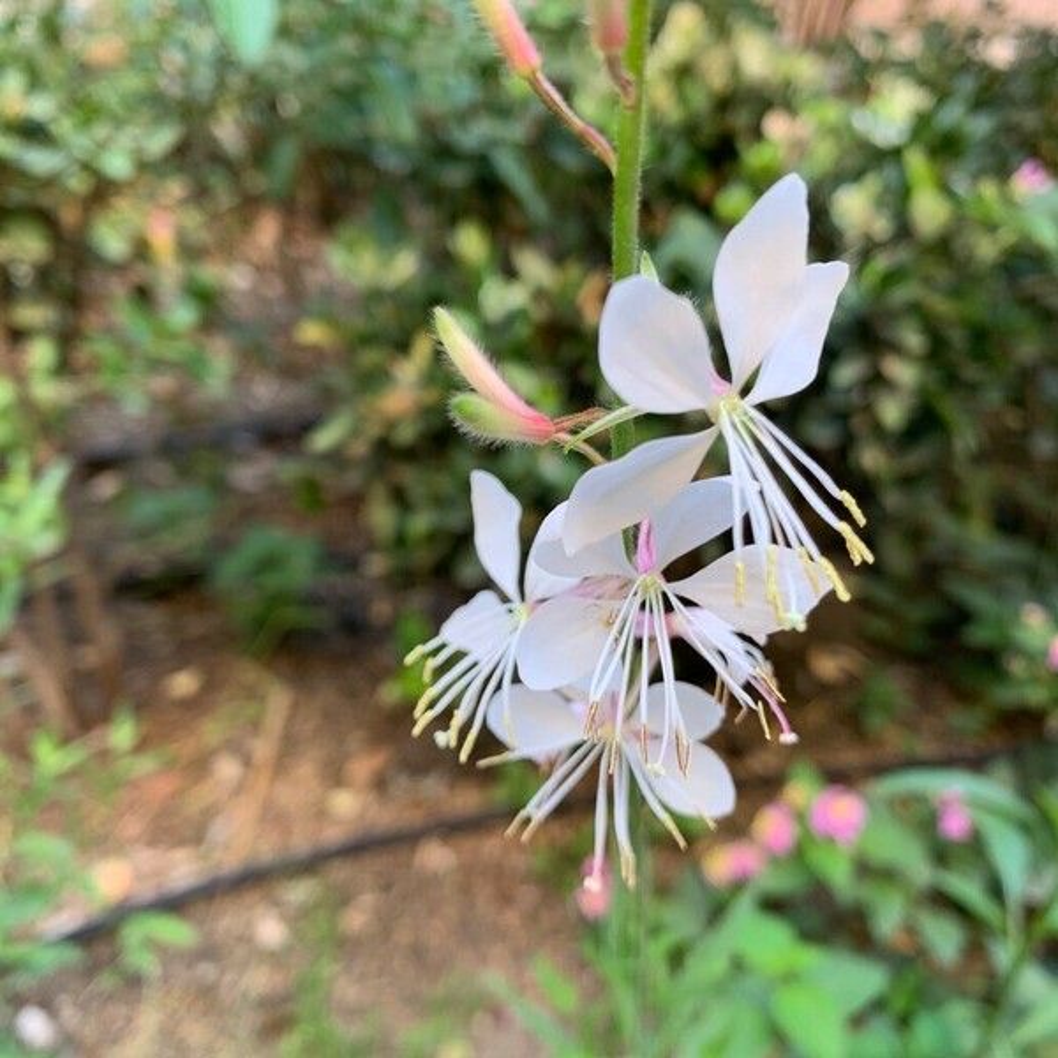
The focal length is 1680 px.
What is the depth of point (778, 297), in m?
0.185
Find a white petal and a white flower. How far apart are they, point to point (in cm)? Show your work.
White petal: at (760, 274), depth ≈ 18.3 cm
White flower: at (690, 381), depth ≈ 18.5 cm
Offset in the image plane ≈ 1.4 cm
Depth offset = 18.5 - 18.3 = 0.2 cm
Total distance = √(offset in the image plane² + depth offset²) = √(1.4² + 0.2²) = 1.4 cm
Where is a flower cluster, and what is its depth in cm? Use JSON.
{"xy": [648, 542], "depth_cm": 20.1}
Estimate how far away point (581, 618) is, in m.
0.207
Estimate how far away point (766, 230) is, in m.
0.180
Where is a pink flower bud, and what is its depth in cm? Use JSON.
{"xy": [489, 390], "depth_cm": 20.6}
